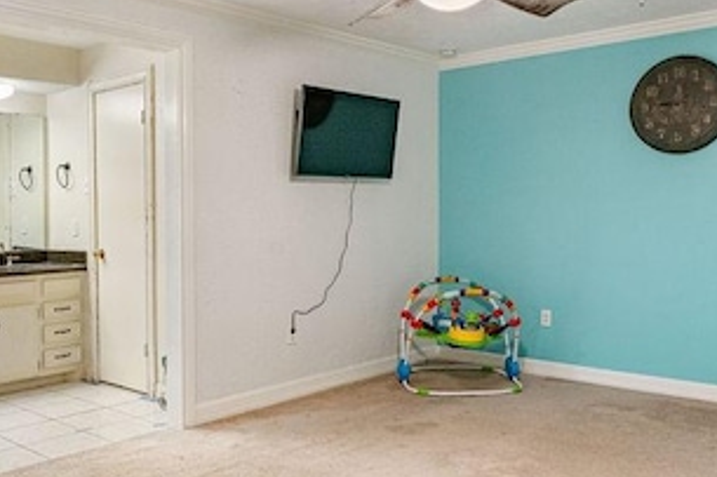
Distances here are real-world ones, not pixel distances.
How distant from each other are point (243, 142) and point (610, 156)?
2.38m

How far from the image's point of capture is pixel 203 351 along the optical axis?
166 inches

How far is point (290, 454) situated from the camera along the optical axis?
362 cm

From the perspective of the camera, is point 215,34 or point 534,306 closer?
point 215,34

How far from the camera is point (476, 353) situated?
19.1 feet

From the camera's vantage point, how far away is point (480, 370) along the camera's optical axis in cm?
557

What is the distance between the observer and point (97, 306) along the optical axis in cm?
529

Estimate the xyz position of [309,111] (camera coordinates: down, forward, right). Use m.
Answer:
(-0.76, 4.70, -0.30)

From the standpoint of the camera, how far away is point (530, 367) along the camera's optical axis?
542 cm

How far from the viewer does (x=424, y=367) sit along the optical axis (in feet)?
18.5

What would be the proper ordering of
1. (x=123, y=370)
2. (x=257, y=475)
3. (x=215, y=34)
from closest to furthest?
1. (x=257, y=475)
2. (x=215, y=34)
3. (x=123, y=370)

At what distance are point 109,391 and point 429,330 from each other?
217cm

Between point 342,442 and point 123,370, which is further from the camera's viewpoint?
point 123,370

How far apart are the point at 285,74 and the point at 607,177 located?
7.17ft

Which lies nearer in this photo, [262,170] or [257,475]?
[257,475]

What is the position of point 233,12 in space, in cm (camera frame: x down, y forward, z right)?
(-125, 433, -69)

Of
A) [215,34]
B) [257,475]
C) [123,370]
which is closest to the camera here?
[257,475]

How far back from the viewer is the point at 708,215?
15.3 ft

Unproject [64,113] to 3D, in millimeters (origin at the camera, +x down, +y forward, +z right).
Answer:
(-884, 5516, -2104)

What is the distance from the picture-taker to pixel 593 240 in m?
5.14

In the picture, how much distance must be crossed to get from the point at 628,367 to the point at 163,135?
3240 mm

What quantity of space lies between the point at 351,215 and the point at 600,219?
1.65 m

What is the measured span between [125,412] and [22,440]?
681mm
